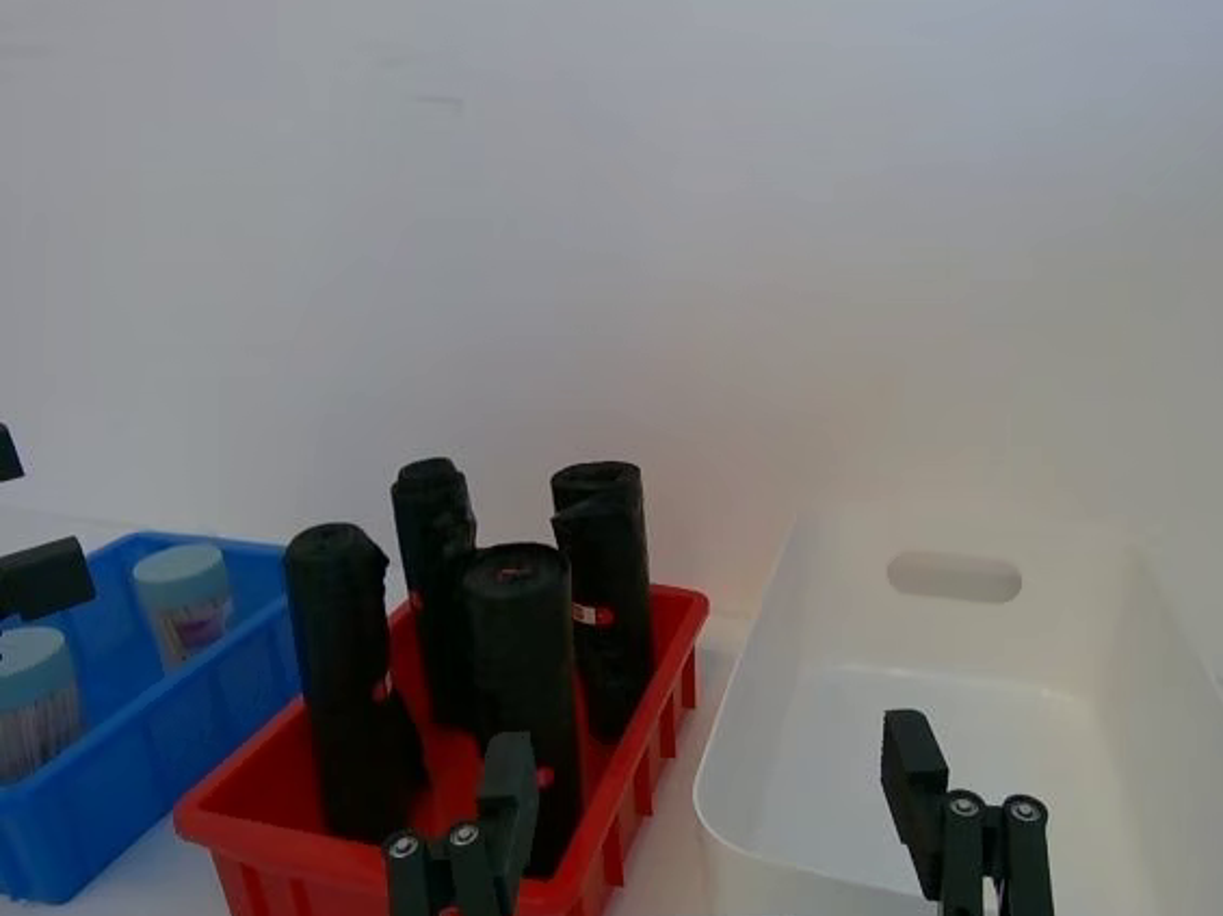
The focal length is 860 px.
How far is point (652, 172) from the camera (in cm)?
52.1
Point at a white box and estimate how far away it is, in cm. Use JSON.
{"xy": [1027, 633], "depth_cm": 51.4}
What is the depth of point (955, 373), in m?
0.517
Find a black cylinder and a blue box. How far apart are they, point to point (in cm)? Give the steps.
Black cylinder: pixel (369, 750), depth: about 39.3 cm
Blue box: pixel (161, 730), depth: about 42.9 cm
Gap in the image plane: about 12.0 cm
Depth gap = 42.9 - 39.3 = 3.6 cm
Total distance = sqrt(gap in the image plane^2 + depth gap^2) = sqrt(12.0^2 + 3.6^2) = 12.5 cm
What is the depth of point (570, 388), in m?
0.592
